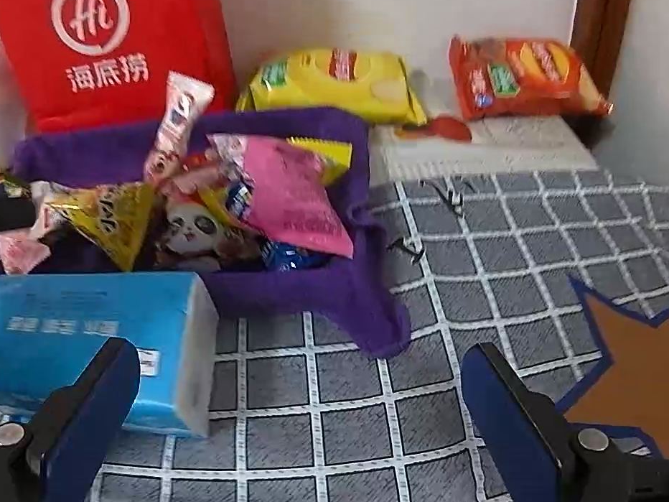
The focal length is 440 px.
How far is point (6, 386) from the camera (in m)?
0.20
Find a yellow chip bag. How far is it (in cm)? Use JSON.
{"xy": [368, 85], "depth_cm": 43.4}
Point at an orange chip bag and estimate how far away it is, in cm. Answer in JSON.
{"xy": [499, 75], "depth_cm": 43.3}
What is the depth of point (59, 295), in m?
0.23
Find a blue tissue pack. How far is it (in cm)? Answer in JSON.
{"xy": [41, 327], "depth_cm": 21.8}
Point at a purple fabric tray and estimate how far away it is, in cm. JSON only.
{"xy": [348, 292], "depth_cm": 25.8}
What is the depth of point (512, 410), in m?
0.08
